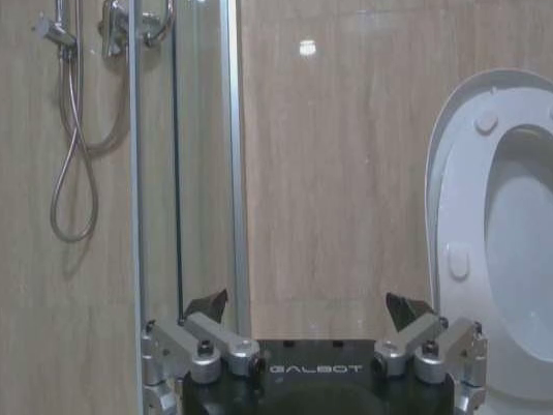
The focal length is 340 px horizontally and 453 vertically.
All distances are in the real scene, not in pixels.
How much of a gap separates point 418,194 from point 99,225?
876mm

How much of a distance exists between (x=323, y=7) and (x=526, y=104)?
0.559 meters

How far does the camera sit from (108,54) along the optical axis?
0.896 metres

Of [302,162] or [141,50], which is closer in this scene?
[141,50]

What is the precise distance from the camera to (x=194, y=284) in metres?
0.623

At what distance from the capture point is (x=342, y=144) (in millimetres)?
918

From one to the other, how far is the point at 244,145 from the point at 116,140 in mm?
358

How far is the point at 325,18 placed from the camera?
0.934 m

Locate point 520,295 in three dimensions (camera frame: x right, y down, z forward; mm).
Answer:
(445, 121, 588)

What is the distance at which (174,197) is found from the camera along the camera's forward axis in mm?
542

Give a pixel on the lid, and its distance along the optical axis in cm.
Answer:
(539, 224), 60.0 cm

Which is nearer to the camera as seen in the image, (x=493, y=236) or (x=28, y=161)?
(x=493, y=236)

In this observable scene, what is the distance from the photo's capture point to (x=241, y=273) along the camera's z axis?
0.876 meters

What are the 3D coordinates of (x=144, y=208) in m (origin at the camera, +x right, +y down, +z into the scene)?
(-0.192, 0.001, 0.495)

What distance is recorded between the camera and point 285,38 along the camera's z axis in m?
0.945

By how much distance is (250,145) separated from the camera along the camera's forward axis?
37.05 inches

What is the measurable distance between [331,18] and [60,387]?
42.11 inches

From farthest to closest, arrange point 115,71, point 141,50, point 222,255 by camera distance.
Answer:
point 115,71, point 222,255, point 141,50
